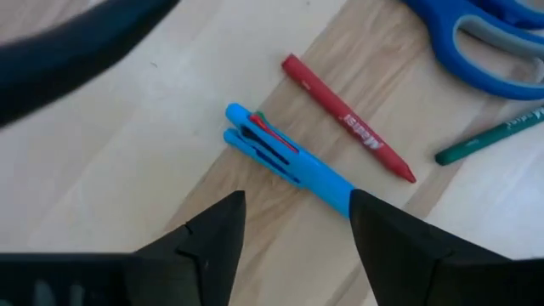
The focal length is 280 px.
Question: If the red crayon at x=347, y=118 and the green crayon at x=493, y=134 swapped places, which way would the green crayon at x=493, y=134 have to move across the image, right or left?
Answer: left

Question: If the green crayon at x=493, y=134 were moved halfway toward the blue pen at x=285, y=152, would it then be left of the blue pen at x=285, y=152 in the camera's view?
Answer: no

